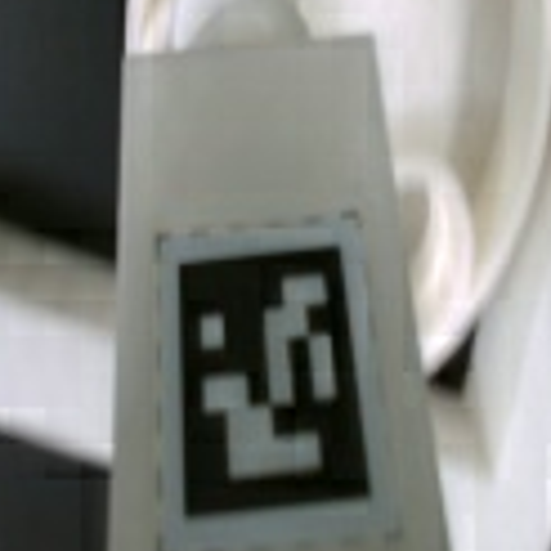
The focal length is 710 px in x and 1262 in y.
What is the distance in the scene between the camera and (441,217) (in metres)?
0.190

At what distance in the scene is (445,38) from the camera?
191 millimetres

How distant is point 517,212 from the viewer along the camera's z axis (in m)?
0.184

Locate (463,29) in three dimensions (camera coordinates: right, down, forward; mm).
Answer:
(49, -36, 191)

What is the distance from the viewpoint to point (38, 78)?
190mm

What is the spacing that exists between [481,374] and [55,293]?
0.387ft

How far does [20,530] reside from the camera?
0.696ft

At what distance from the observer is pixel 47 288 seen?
18.8 cm

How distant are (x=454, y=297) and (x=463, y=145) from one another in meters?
0.024

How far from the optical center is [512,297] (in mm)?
191

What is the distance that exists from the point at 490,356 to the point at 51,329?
119 millimetres

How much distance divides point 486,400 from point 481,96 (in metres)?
0.047

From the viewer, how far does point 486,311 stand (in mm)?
202

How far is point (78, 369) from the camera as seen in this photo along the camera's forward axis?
18.3 centimetres

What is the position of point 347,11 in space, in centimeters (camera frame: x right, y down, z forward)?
(1.9, -3.9, 18.8)

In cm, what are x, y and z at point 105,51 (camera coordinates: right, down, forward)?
(-4.6, -3.4, 19.0)

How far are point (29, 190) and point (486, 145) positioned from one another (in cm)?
12.5

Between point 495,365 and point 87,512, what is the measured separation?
12.1cm
